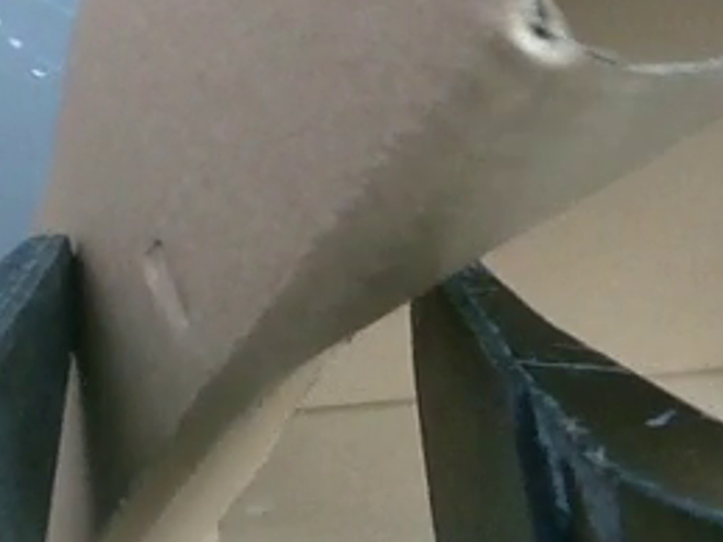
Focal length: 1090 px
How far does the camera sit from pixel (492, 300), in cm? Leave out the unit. 11.9
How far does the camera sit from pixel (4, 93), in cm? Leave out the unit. 26.9
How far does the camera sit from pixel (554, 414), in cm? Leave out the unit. 8.9
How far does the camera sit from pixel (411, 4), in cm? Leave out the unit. 8.1
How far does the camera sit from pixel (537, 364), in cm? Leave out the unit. 10.1
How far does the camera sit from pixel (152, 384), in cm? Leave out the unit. 12.5
